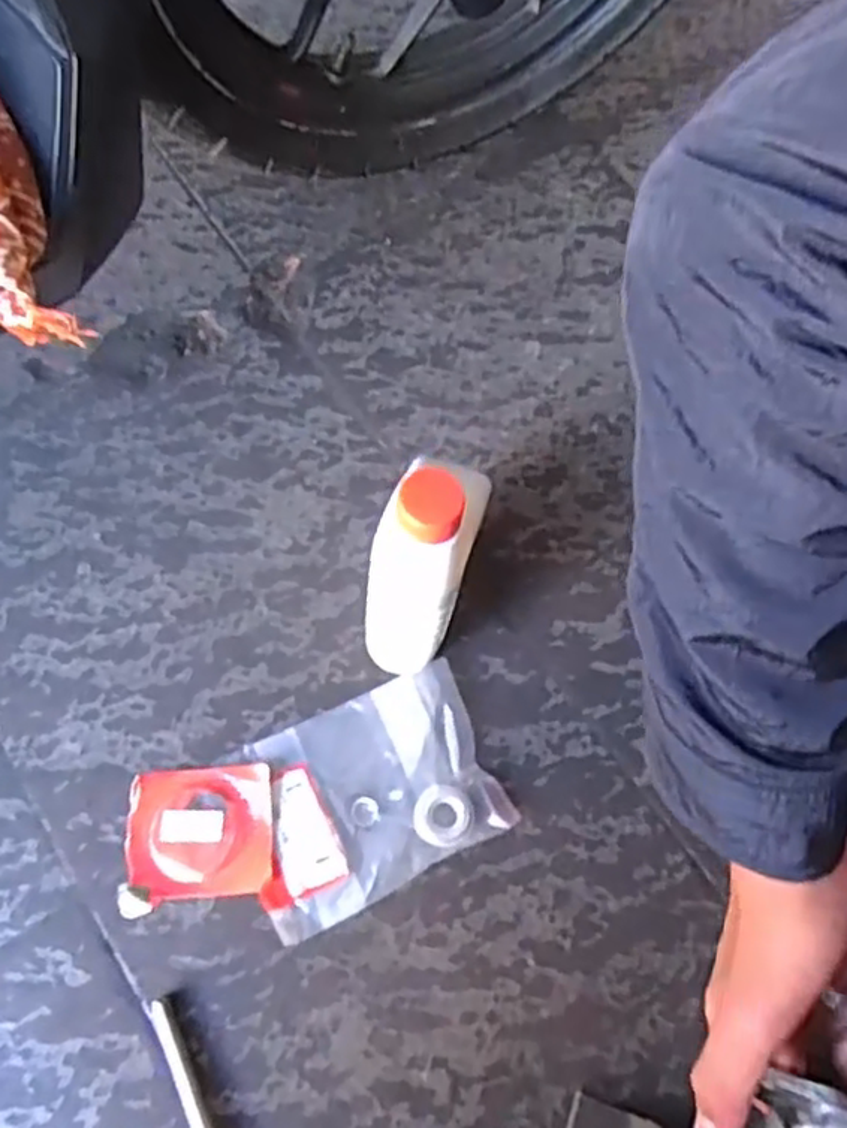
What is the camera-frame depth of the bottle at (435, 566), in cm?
48.5
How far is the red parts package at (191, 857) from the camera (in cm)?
51.9
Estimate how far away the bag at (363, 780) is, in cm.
53.3
